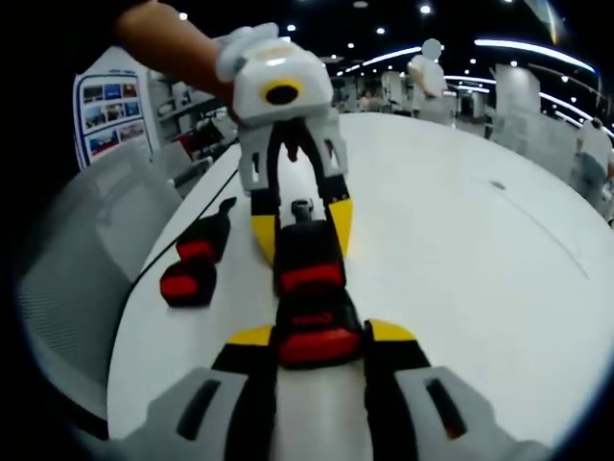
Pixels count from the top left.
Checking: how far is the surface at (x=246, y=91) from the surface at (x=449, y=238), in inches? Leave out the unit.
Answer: 8.8
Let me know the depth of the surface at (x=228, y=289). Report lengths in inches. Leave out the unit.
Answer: 6.6
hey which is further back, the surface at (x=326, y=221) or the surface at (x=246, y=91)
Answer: surface at (x=326, y=221)
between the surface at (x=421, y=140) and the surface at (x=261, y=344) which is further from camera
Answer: surface at (x=421, y=140)
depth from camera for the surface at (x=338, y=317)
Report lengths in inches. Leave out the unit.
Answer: 4.2
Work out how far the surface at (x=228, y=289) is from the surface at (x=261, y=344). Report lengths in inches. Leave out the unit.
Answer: 4.0
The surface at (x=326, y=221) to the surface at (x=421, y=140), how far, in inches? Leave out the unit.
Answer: 22.2
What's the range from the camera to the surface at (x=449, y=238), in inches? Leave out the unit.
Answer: 7.2
